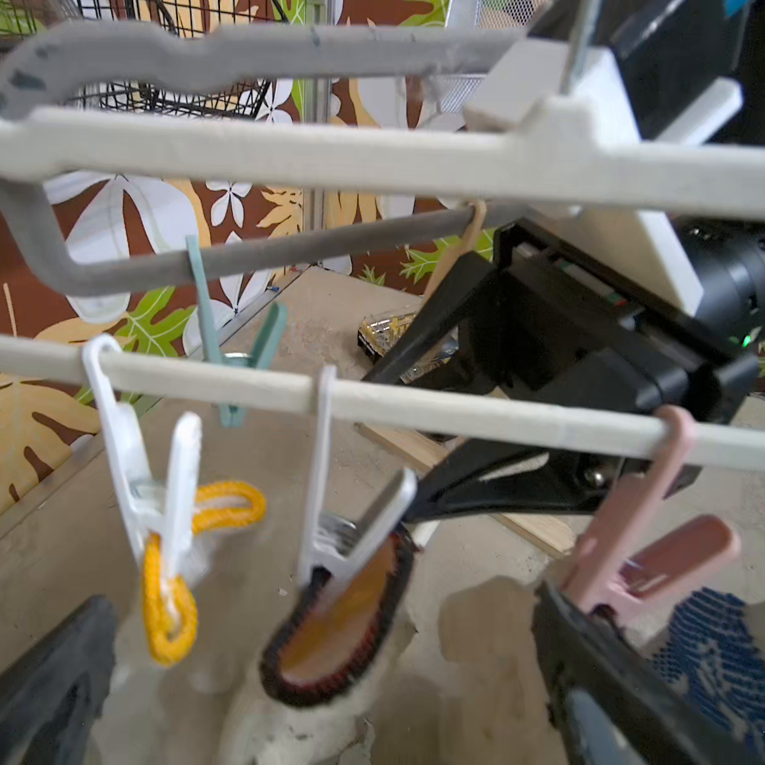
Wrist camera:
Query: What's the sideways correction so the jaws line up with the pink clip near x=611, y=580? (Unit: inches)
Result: right by 3.2 inches
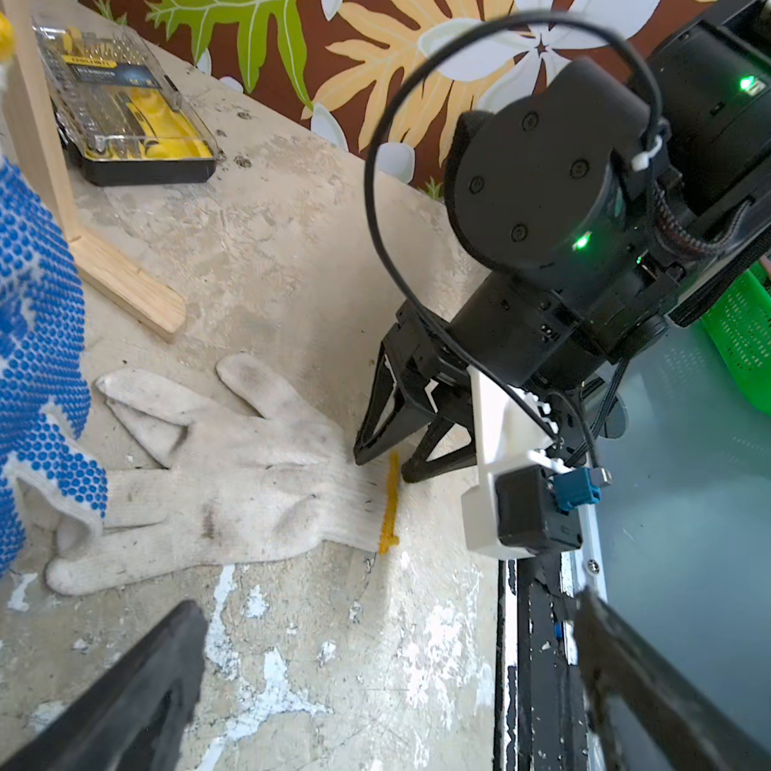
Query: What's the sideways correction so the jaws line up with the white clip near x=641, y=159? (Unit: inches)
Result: right by 3.6 inches
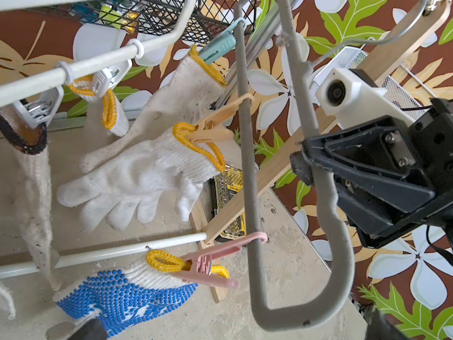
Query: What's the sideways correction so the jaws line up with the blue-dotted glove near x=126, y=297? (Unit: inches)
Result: left by 4.3 inches
